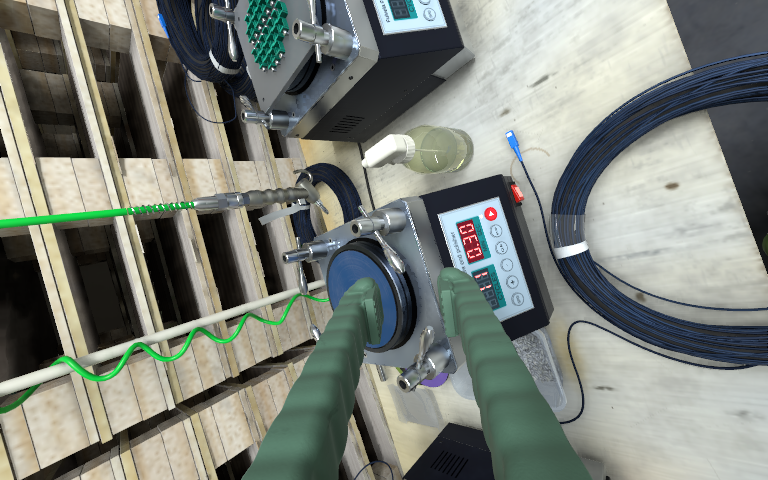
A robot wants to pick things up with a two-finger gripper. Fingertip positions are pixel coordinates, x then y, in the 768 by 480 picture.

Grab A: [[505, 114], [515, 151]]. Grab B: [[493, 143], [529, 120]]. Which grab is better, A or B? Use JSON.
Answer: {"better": "B", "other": "finger_hits_object"}

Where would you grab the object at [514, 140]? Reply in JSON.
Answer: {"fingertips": [[502, 146], [525, 135]]}

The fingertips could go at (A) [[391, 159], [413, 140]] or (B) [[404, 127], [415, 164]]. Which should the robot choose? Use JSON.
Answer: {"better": "B", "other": "finger_hits_object"}

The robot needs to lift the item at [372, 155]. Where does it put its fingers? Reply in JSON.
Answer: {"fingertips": [[381, 179], [418, 128]]}

